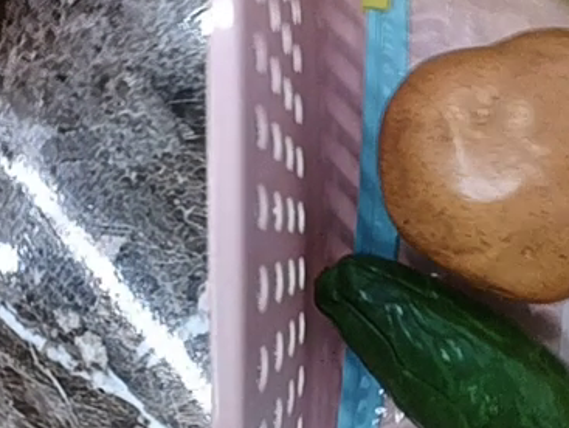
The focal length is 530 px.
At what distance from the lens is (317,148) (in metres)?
0.15

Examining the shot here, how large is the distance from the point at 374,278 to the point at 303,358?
0.098 feet

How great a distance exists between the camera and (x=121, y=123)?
17.5 cm

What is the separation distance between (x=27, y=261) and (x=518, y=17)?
0.622ft

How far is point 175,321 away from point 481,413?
9.9 cm

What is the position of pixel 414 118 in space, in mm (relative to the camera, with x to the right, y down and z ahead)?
(29, -21, 115)

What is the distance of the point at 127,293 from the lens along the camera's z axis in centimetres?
17.2

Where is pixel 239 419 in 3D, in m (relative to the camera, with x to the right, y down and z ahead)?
(-0.007, 0.033, 0.081)

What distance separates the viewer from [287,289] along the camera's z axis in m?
0.12

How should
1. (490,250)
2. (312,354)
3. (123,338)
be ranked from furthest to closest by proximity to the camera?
(123,338)
(312,354)
(490,250)

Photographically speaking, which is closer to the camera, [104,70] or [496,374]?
[496,374]

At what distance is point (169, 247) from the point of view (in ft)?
0.56

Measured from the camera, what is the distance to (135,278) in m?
0.17

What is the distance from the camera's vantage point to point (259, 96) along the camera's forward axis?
9.4cm

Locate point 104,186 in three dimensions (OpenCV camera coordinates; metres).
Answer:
(-0.061, -0.010, 0.174)

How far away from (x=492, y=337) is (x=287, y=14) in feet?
0.31

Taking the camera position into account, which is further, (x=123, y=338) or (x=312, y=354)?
(x=123, y=338)

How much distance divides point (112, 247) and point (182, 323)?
35 mm

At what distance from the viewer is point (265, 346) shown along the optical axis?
97mm

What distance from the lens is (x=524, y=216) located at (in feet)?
0.34

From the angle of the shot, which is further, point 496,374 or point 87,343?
point 87,343

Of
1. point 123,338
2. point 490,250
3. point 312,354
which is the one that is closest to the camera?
point 490,250

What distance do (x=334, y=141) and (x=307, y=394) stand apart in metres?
0.07
